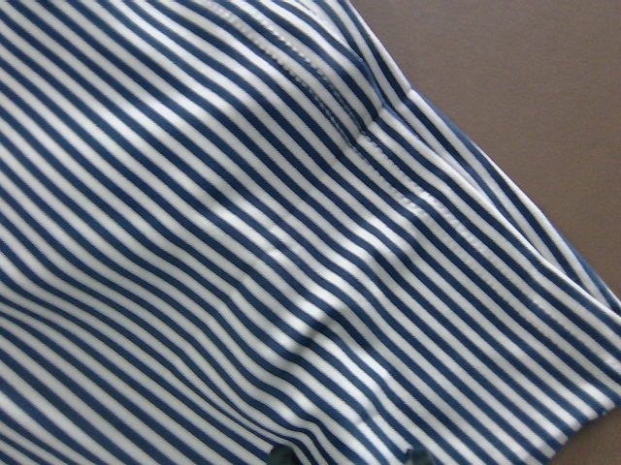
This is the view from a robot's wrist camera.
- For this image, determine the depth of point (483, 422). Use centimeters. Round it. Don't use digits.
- seventeen centimetres
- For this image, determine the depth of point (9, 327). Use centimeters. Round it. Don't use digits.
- seventeen centimetres
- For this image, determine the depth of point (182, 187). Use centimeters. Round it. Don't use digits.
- sixteen centimetres
